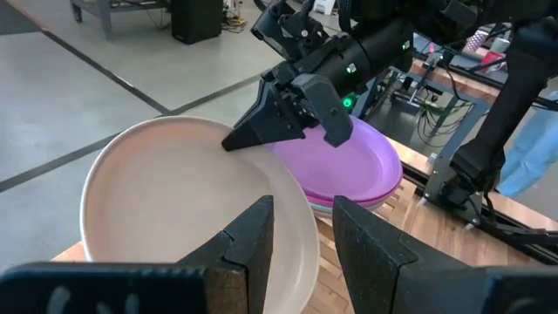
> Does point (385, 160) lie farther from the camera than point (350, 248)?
Yes
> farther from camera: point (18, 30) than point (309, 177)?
Yes
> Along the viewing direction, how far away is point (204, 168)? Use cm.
Somewhere near 25.9 centimeters.
